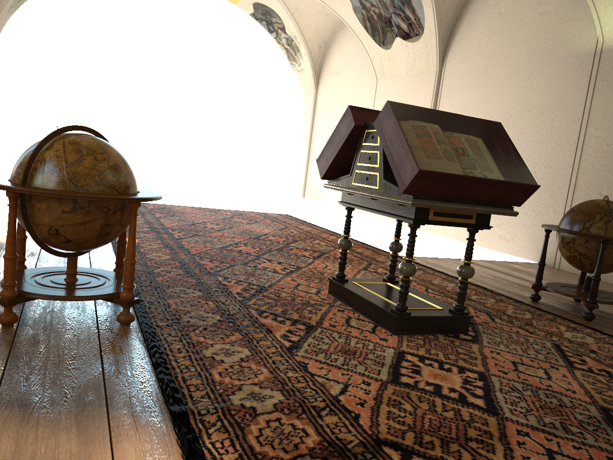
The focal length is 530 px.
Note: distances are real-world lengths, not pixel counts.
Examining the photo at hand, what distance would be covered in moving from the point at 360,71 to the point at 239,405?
16.5m

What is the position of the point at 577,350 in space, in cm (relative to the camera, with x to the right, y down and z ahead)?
(243, 98, 475)

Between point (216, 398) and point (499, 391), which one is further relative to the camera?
point (499, 391)

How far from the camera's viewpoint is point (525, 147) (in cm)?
1109

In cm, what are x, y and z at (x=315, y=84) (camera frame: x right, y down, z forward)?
(34, -612, 2077)

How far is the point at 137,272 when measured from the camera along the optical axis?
5.57m

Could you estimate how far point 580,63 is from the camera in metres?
9.99

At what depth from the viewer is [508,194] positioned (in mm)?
4483

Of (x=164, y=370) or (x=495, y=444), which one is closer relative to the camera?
(x=495, y=444)

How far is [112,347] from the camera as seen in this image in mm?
3558

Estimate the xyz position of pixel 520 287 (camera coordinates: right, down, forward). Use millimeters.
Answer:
(3093, 673, 7670)

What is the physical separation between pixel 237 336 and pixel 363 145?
2155mm

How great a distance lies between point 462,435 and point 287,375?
111 centimetres

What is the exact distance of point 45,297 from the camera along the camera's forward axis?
3719mm

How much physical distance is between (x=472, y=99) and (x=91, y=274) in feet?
35.0

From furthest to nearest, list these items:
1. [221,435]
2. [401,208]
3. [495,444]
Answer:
[401,208]
[495,444]
[221,435]

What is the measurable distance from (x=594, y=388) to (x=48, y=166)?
417 centimetres

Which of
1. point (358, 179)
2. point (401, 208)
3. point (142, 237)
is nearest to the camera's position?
point (401, 208)

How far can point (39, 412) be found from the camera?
2.62m

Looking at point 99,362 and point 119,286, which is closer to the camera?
point 99,362

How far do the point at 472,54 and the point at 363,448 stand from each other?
1212 centimetres

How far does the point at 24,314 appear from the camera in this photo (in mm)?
3963

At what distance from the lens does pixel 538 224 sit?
1068cm
